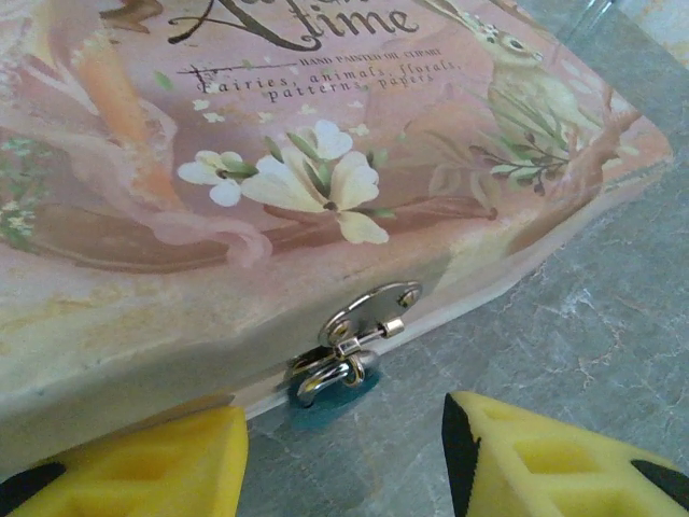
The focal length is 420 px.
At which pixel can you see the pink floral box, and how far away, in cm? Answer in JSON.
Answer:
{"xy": [323, 140], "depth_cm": 8.1}

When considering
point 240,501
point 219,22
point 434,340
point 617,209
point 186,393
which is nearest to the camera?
point 186,393

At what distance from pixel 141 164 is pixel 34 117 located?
0.019m

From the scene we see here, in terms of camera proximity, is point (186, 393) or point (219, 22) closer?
point (186, 393)

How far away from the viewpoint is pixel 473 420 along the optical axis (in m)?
0.073

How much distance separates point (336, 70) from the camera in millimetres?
93

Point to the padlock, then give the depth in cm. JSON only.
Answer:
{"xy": [328, 379], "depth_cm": 9.1}

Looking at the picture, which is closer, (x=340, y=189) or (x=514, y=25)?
(x=340, y=189)

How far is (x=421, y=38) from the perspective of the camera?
0.357ft

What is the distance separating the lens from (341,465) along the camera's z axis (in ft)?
0.436

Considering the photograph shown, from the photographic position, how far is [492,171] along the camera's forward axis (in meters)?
0.090

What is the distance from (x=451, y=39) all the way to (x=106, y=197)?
0.096m

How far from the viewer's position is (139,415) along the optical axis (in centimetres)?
6.5

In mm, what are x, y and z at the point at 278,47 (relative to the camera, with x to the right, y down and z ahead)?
(-13, -46, 92)

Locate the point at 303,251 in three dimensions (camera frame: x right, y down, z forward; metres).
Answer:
(-0.006, -0.001, 0.067)

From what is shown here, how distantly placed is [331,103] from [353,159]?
0.015 m

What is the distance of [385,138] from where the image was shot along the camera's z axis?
0.086 meters

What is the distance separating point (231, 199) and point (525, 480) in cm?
5.9

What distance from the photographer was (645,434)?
0.564 ft
